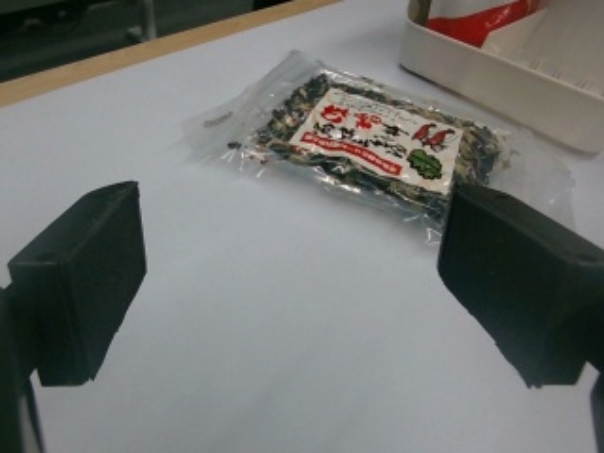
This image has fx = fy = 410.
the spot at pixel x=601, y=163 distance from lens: 377 millimeters
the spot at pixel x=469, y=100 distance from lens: 421 millimeters
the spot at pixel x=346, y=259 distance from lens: 260 millimeters
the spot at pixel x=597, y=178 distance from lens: 362 millimeters
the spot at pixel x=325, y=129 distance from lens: 328 millimeters
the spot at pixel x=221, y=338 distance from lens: 211 millimeters
